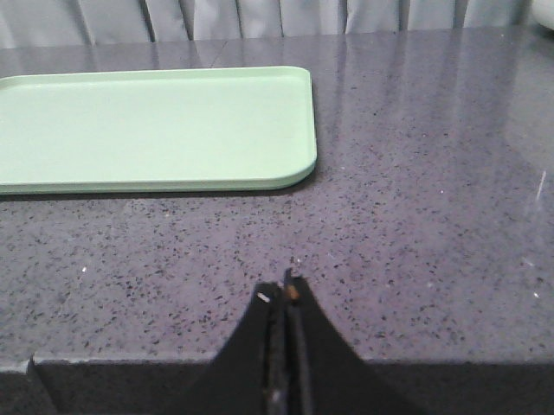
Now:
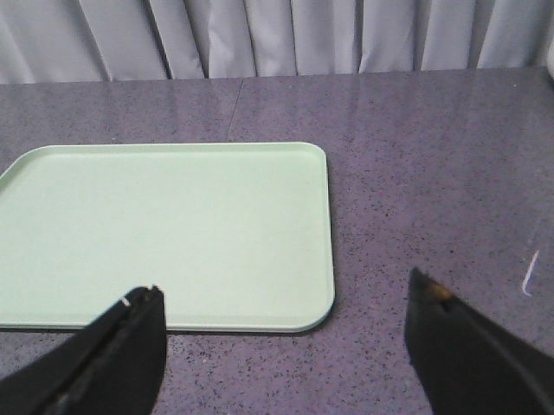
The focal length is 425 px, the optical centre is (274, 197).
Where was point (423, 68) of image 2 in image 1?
[410, 28]
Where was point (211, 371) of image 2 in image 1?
[174, 222]
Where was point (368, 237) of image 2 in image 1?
[355, 128]
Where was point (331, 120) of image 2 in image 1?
[317, 60]
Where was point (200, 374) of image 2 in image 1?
[160, 225]
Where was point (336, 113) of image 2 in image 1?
[322, 56]
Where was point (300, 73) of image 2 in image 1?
[286, 35]
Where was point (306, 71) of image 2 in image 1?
[292, 33]
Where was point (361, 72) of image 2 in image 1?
[347, 32]
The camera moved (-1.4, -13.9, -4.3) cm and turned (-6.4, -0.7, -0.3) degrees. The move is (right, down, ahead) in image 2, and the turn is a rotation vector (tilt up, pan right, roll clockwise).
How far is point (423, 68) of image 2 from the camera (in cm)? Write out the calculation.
In image 1: (410, 28)
Lens distortion: small
Without the rotation = (410, 28) rotated by (6.4, 0.7, 0.3) degrees = (424, -30)
Disparity in y = -30 − 68 = -98 px
Pixels from centre = -30 − 197 = -227 px
Depth = (focal length × move down − pixels from centre × move ahead) / disparity = (425 × (-13.9) − (-227) × (-4.3)) / (-98) = (-5907.5 − 976.1) / (-98) = -6883.6 / (-98) = 70.2 cm
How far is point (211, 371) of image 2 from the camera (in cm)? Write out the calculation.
In image 1: (174, 222)
Lens distortion: small
Without the rotation = (174, 222) rotated by (6.4, 0.7, 0.3) degrees = (179, 174)
Disparity in y = 174 − 371 = -197 px
Pixels from centre = 174 − 197 = -23 px
Depth = (focal length × move down − pixels from centre × move ahead) / disparity = (425 × (-13.9) − (-23) × (-4.3)) / (-197) = (-5907.5 − 98.9) / (-197) = -6006.4 / (-197) = 30.5 cm
